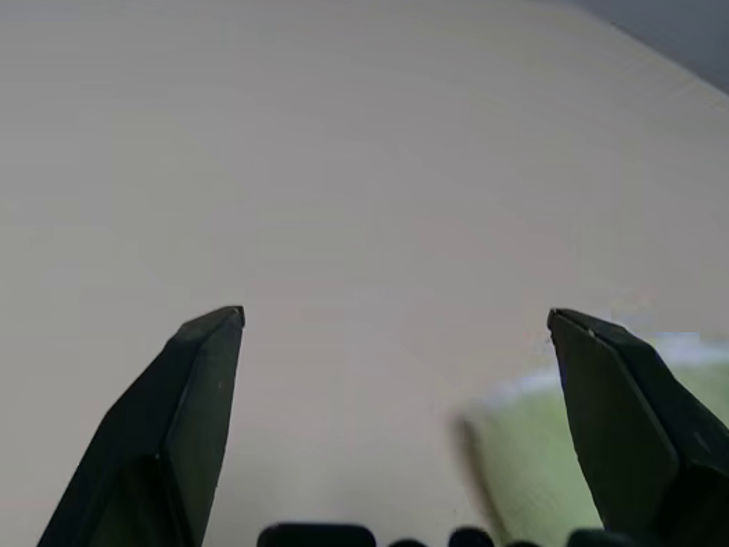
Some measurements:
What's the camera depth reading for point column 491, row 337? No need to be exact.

around 31 cm

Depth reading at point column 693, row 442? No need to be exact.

around 8 cm

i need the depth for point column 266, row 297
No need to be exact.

around 30 cm

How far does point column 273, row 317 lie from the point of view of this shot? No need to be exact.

around 29 cm

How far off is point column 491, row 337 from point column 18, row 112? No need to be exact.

around 37 cm

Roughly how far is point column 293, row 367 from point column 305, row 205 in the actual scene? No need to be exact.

around 14 cm

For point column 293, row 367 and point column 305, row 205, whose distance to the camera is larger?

point column 305, row 205

